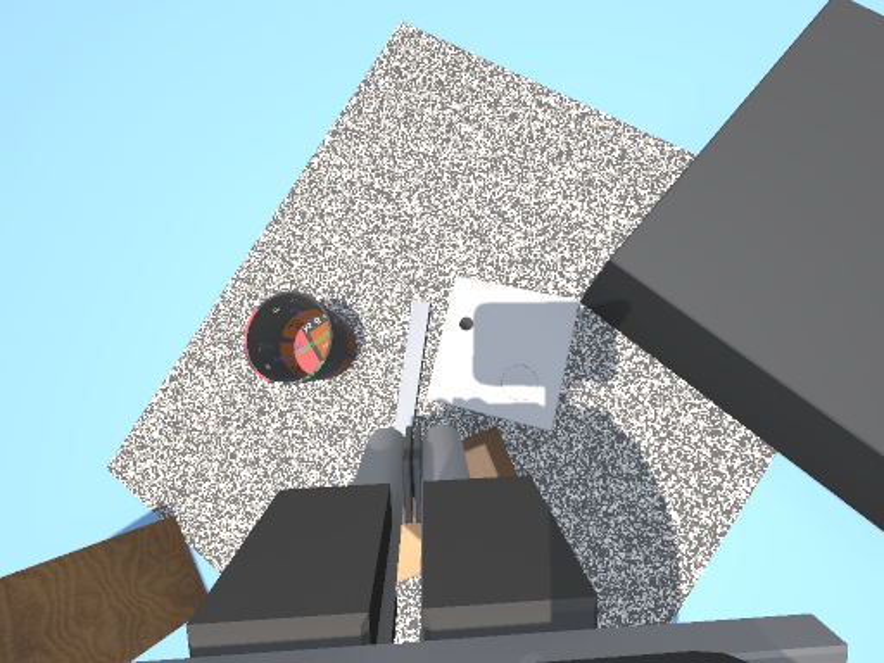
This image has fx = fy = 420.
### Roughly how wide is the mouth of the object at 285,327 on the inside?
5.1 cm

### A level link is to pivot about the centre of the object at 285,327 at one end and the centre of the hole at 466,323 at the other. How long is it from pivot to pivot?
10.2 cm

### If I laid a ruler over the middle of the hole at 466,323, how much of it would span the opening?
0.8 cm

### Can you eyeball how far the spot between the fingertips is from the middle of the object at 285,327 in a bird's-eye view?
10.6 cm

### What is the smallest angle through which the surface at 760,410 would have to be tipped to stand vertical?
0°

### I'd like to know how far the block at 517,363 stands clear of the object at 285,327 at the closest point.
5.8 cm

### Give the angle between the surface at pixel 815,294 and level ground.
0°

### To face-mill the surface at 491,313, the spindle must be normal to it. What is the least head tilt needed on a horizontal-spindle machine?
90°

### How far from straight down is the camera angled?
13°

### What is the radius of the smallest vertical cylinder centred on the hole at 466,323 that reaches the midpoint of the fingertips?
5.8 cm

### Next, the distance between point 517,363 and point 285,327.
15.2 cm

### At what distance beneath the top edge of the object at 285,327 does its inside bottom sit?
4.5 cm

